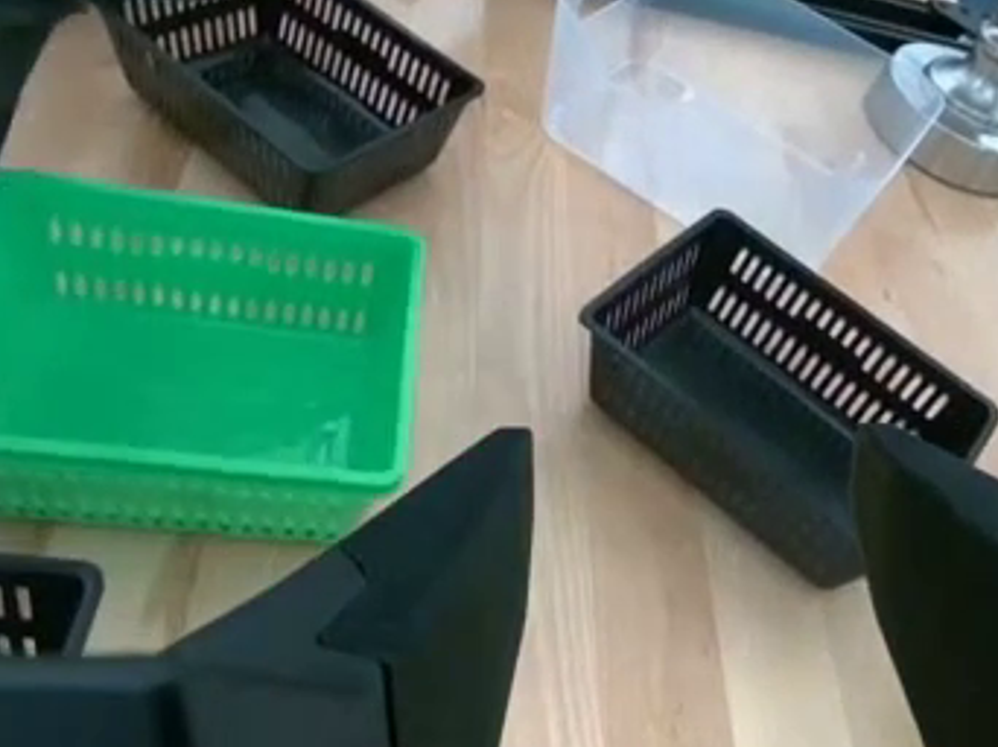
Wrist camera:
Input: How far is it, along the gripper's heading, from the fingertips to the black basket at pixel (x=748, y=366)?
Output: About 310 mm along the axis.
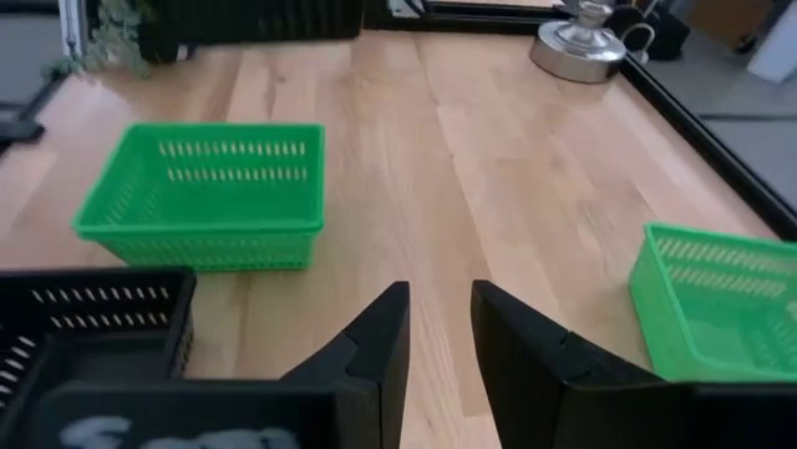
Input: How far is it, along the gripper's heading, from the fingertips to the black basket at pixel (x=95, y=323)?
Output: About 111 mm along the axis.
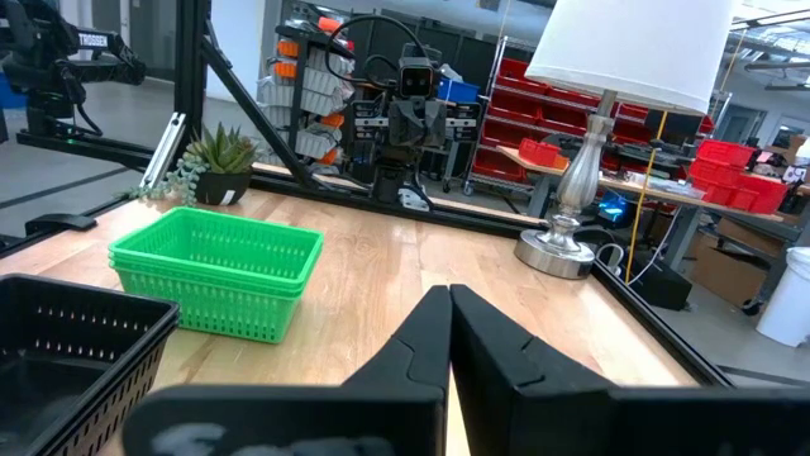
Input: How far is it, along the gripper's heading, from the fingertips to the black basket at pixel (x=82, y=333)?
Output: About 133 mm along the axis.
